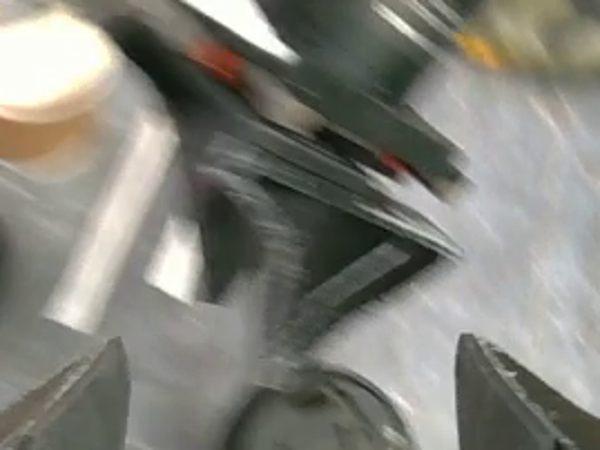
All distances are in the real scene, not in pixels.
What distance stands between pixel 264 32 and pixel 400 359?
1.036 feet

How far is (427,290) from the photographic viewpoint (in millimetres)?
525

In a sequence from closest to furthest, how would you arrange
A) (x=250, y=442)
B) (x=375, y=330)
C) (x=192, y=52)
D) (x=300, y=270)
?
(x=192, y=52)
(x=300, y=270)
(x=250, y=442)
(x=375, y=330)

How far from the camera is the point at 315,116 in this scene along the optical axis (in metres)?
0.221

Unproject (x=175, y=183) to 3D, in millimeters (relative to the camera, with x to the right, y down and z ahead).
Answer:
(-75, -24, 526)

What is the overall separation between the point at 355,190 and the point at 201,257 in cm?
10.1

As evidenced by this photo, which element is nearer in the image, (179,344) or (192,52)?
(192,52)

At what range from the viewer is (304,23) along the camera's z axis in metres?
0.237

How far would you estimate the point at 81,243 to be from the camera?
1.636 feet

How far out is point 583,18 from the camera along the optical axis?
1.931 feet

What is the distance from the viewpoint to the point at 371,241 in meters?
0.265

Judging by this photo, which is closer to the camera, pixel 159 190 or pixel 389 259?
pixel 389 259

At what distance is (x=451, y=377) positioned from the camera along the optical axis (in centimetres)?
50.4

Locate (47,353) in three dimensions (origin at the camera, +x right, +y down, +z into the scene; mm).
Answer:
(-136, 69, 468)

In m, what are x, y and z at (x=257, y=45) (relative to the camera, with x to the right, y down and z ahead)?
(-0.010, -0.044, 0.217)

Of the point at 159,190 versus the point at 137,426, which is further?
the point at 159,190

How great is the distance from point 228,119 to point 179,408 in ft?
0.936

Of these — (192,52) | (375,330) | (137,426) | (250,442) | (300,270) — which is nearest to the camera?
(192,52)

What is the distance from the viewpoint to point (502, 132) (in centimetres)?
58.5

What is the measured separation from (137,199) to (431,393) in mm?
205

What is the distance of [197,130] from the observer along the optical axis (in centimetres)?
26.7

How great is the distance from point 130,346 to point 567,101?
1.119ft

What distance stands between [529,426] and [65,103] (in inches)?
14.00
